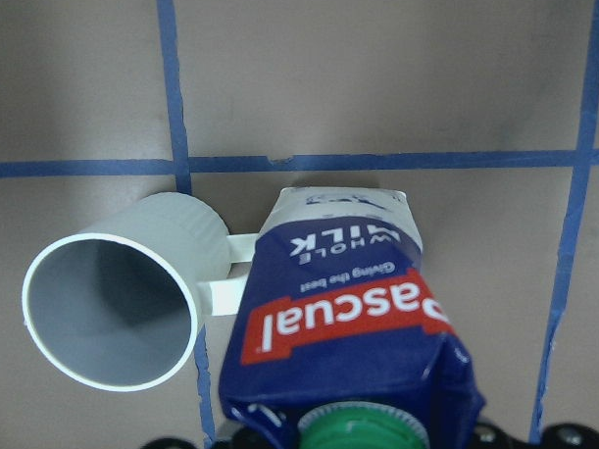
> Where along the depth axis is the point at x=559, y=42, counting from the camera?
That's 249 mm.
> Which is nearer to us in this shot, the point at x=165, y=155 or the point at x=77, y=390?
It's the point at x=165, y=155.
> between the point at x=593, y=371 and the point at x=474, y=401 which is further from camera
Probably the point at x=593, y=371.
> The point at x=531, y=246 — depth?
Somewhere near 285 mm.
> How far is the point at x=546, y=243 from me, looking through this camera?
Somewhere near 284 mm.
